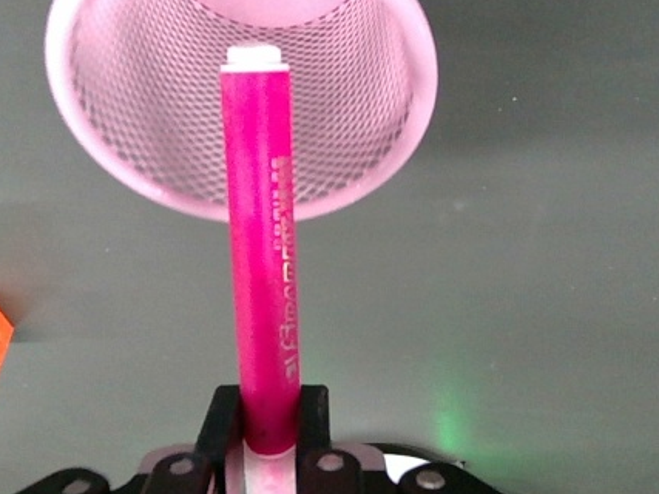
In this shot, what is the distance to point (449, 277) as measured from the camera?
363 millimetres

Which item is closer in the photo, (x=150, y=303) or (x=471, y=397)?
(x=150, y=303)

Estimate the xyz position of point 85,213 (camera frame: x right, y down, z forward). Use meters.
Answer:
(-0.131, -0.018, 0.315)

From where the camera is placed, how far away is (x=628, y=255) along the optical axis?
34.8 cm

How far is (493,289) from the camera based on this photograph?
37.4cm

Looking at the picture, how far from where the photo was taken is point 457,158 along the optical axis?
0.286 m

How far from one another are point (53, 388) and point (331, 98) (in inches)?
15.99

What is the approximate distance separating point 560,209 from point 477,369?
0.595ft

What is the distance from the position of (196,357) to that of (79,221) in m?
0.159

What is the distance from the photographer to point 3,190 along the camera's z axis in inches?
11.80

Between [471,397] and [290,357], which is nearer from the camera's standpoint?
[290,357]

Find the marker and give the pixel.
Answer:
[267,290]

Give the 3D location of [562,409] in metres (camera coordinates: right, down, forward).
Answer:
(0.197, 0.137, 0.516)

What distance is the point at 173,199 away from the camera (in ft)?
0.539

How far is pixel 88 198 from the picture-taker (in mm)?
306

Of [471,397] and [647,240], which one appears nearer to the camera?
[647,240]

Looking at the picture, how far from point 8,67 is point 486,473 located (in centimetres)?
59.6

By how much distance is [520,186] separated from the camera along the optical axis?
0.302 metres

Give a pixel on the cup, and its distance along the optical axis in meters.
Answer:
(168,59), 0.187 meters
